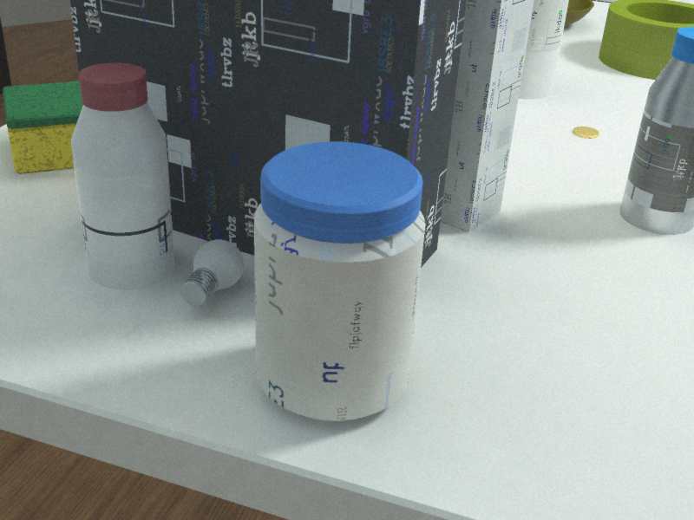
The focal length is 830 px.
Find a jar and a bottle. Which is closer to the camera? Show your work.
Jar: pixel (337, 278), depth ≈ 30.0 cm
Bottle: pixel (122, 179), depth ≈ 38.8 cm
Comparison: 30.0 < 38.8
Closer to the camera: jar
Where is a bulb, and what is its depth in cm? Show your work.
Location: (212, 271)
Endpoints: (193, 265), (233, 285)
Span in the image = √((233 - 193)² + (285 - 265)²) = 45 px
Actual span ≈ 2.2 cm
Distance = focal length · actual span / span in the image = 830 · 2.2 / 45 = 40.6 cm
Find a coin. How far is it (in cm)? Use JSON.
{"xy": [585, 132], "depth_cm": 62.8}
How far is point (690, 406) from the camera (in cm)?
36.2
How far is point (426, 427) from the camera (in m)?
0.34
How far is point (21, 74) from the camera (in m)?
3.04
